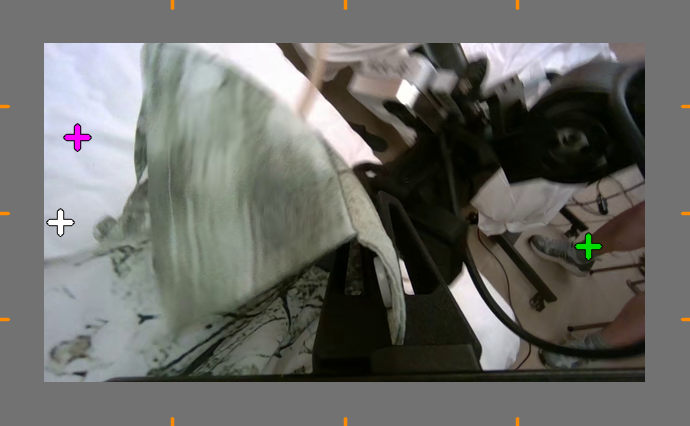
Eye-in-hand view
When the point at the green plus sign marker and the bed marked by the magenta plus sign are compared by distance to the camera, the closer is the bed marked by the magenta plus sign.
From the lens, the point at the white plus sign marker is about 33.1 centimetres away.
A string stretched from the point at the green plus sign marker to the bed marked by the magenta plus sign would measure 182.8 centimetres.
